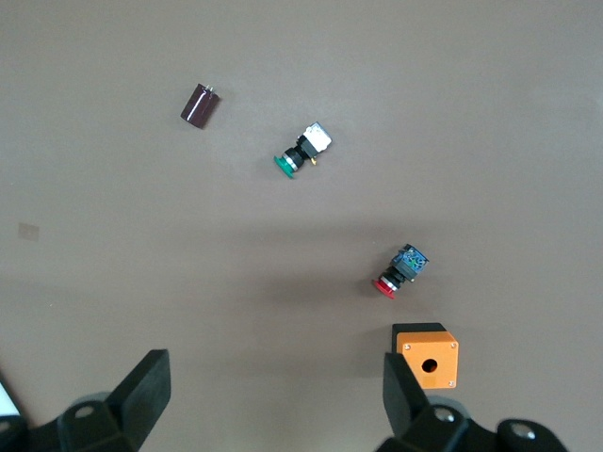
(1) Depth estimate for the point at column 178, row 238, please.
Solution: Around 53.7 centimetres.
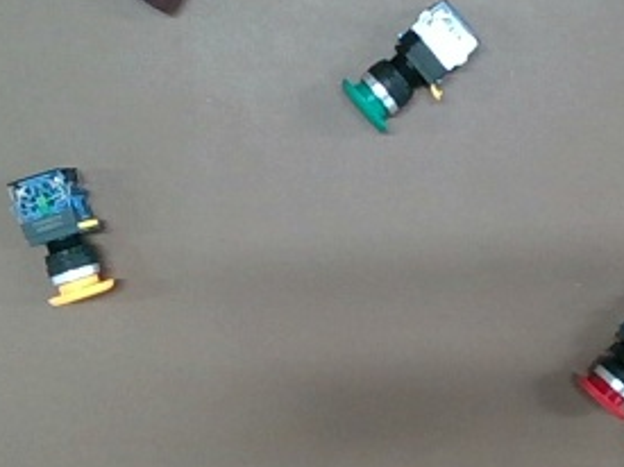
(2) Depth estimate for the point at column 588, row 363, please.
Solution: Around 53.8 centimetres.
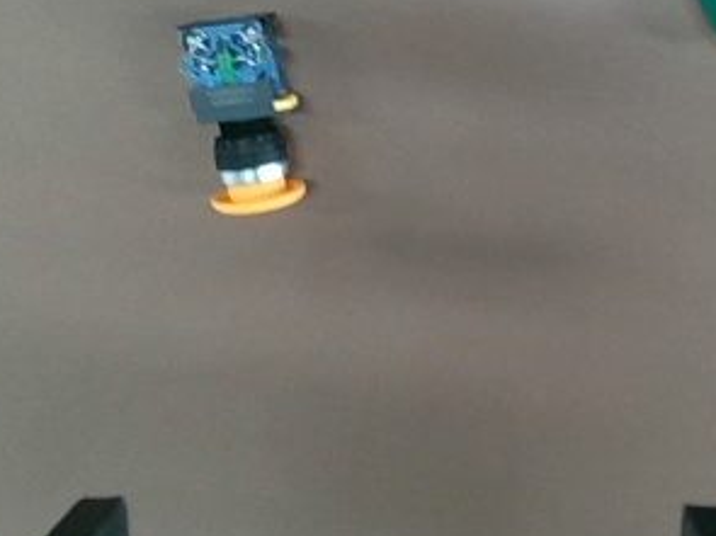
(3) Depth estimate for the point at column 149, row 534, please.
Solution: Around 49.9 centimetres.
